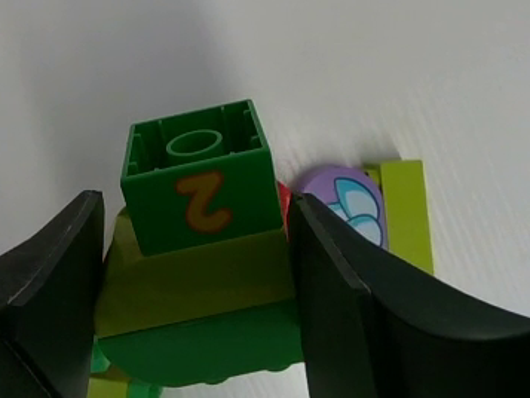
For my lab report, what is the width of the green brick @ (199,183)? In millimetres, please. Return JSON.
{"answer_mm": 30}

